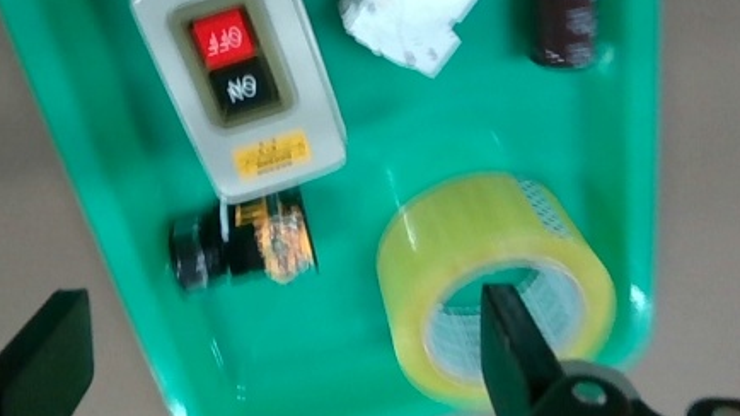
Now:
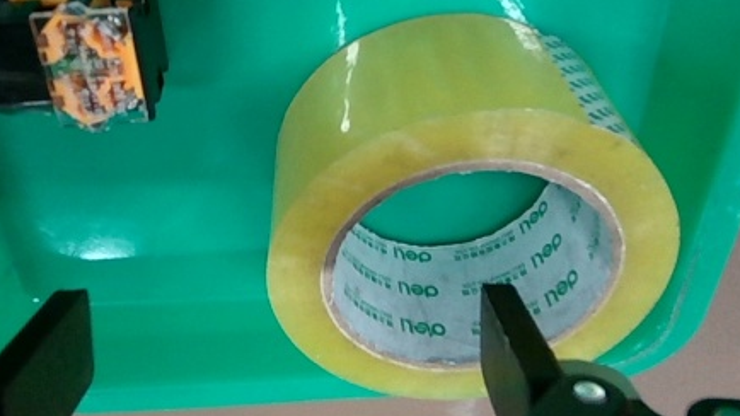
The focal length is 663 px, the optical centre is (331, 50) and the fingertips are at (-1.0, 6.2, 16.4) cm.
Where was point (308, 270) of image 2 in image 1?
[417, 341]
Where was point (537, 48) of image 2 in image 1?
[513, 190]
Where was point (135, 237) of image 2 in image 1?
[300, 342]
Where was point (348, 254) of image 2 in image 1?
[431, 327]
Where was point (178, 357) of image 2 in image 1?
[338, 412]
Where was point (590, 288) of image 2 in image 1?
[574, 320]
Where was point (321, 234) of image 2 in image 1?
[419, 319]
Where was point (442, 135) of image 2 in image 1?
[473, 250]
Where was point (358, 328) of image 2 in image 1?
[448, 369]
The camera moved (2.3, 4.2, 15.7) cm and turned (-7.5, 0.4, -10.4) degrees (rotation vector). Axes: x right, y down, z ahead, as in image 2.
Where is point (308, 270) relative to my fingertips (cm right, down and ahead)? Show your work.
Same point in image 1: (417, 341)
Lens distortion: small
With the camera's turn undone = (417, 341) rotated by (7.5, -0.4, 10.4) degrees = (365, 252)
Shift in x = 365 - 308 = 57 px
Pixels from centre = 365 - 331 = 34 px
Depth = (focal length * move right - pixels from centre * move ahead) / shift = (663 * 2.3 - 34 * 15.7) / 57 = (1524.9 - 533.8) / 57 = 991.1 / 57 = 17.4 cm
Right of the camera = (x - centre x) * depth / focal length = (308 - 331) * 17.4 / 663 = -0.6 cm
Down from the camera = (y - centre y) * depth / focal length = (270 - 50) * 17.4 / 663 = 5.8 cm
Offset = (right, down, depth) - fingertips = (-0.6, 5.8, 17.4) - (-1.0, 6.2, 16.4) = (0.4, -0.4, 1.0) cm
If I closed now, would that point be between the fingertips? maybe
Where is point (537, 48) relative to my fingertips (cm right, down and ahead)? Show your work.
Same point in image 1: (513, 190)
Lens distortion: small
With the camera's turn undone = (513, 190) rotated by (7.5, -0.4, 10.4) degrees = (484, 131)
Shift in y = 131 - 48 = 83 px
Pixels from centre = 131 - 50 = 81 px
Depth = (focal length * move down - pixels from centre * move ahead) / shift = (663 * 4.2 - 81 * 15.7) / 83 = (2784.6 - 1271.7) / 83 = 1512.9 / 83 = 18.2 cm
Right of the camera = (x - centre x) * depth / focal length = (537 - 331) * 18.2 / 663 = 5.7 cm
Down from the camera = (y - centre y) * depth / focal length = (48 - 50) * 18.2 / 663 = -0.1 cm
Offset = (right, down, depth) - fingertips = (5.7, -0.1, 18.2) - (-1.0, 6.2, 16.4) = (6.7, -6.3, 1.8) cm
If I closed now, would that point be between the fingertips? no
